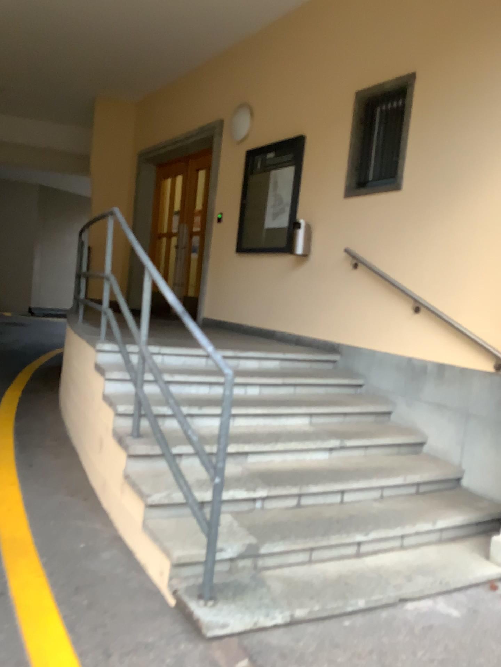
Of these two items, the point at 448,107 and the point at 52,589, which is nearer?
the point at 52,589

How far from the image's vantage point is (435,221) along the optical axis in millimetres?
3963

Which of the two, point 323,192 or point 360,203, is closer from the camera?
point 360,203

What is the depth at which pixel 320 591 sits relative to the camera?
8.23 ft

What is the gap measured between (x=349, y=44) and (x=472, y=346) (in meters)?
2.88

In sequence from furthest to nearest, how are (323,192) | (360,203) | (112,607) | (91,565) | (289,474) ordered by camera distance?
1. (323,192)
2. (360,203)
3. (289,474)
4. (91,565)
5. (112,607)

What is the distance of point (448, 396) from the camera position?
147 inches

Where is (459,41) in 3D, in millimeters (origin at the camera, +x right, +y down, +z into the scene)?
(1465, -1991, 3855)

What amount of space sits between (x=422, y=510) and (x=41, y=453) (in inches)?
106

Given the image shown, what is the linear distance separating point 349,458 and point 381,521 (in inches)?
20.2

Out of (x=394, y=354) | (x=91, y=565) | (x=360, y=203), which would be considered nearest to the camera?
(x=91, y=565)

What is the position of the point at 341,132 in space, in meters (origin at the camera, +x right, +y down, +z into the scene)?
(0.81, -1.69, 4.82)

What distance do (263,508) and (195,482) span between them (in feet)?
1.26

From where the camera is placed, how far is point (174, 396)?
3.55 meters

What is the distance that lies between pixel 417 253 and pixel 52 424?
3301 millimetres

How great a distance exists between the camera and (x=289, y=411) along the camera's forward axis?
379 centimetres

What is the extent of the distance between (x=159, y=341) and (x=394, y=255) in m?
2.10

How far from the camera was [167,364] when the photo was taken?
156 inches

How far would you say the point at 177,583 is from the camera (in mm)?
2426

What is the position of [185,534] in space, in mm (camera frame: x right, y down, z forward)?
(-305, 989, 2621)

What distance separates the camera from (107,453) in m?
3.16

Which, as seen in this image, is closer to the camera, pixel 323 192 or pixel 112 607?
pixel 112 607

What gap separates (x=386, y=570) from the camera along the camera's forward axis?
9.01ft
